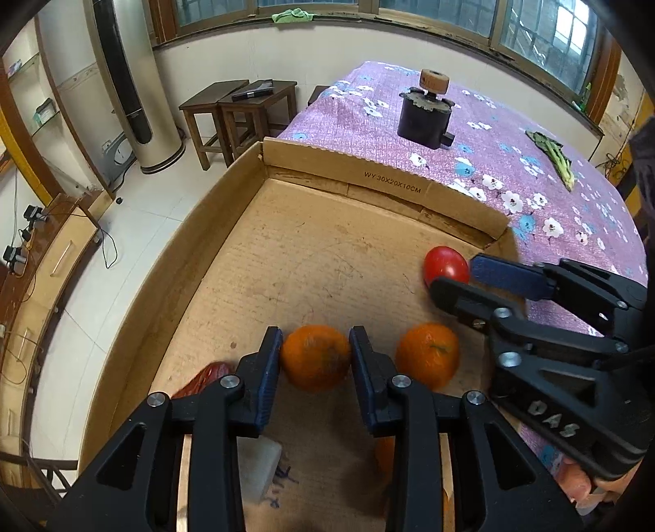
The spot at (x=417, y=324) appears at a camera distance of 5.6 inches.
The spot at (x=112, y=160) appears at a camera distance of 50.7 inches.
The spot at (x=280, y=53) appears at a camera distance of 37.9 inches.
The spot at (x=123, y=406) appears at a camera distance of 3.6 inches.
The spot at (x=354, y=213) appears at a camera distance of 7.2 inches.
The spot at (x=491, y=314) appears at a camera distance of 3.5 inches.
